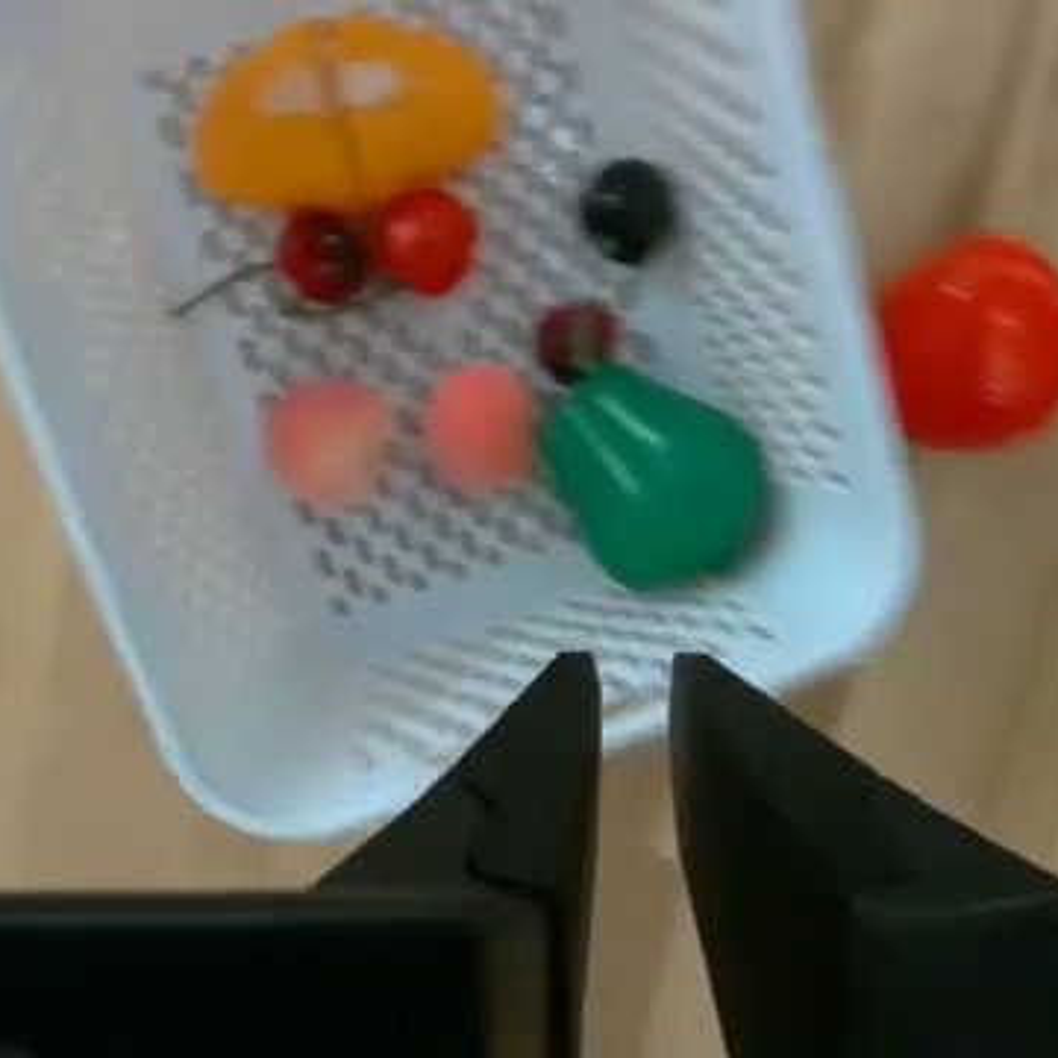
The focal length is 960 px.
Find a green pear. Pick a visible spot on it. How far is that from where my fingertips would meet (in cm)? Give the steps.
Where the fingertips would meet: pixel (650, 704), depth ≈ 11.0 cm
Green pear: pixel (650, 483), depth ≈ 22.2 cm
Forward = object depth - fingertip depth = 22.2 - 11.0 = 11.2 cm
Right of the fingertips ≈ 1.1 cm
Down from the fingertips ≈ -3.2 cm
Straight-line distance = sqrt(forward^2 + right^2 + down^2) = sqrt(11.2^2 + 1.1^2 + (-3.2)^2) = 11.7 cm
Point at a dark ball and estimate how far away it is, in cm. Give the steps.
Pixel: (627, 204)
Edge pixels: (594, 244), (665, 174)
Span in pixels = sqrt((665 - 594)^2 + (244 - 174)^2) = 100 px
Real span ≈ 2.4 cm
Depth = focal length * real span / span in pixels = 960 * 2.4 / 100 = 23.0 cm
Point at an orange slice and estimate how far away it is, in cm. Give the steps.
Pixel: (339, 107)
Edge pixels: (198, 116), (501, 116)
Span in pixels = 501 - 198 = 303 px
Real span ≈ 7.0 cm
Depth = focal length * real span / span in pixels = 960 * 7.0 / 303 = 22.2 cm
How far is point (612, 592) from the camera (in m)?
0.259
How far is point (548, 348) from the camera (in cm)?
23.9
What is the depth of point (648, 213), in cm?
23.3
